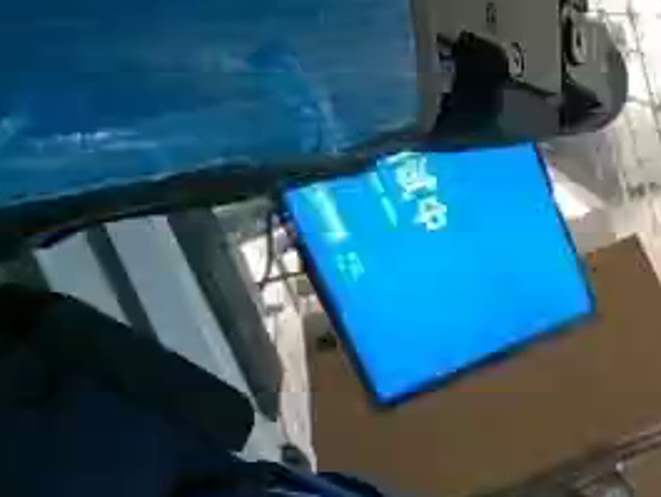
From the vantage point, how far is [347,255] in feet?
4.181

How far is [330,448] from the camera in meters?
3.855

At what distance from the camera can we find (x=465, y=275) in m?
1.306

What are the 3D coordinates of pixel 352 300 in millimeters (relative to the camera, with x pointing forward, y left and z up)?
(1289, -31, -70)

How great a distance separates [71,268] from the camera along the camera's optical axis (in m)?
1.081

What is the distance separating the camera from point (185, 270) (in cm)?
113.9

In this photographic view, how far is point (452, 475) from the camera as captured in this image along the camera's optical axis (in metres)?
3.730

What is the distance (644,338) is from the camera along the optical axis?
12.320 feet

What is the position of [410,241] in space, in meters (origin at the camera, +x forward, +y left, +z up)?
(1.285, -0.106, 0.008)

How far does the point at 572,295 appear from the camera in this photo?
1.334 meters

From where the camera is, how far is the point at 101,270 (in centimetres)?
109.1

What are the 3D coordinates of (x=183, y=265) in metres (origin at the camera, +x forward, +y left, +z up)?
(1.138, 0.165, -0.022)
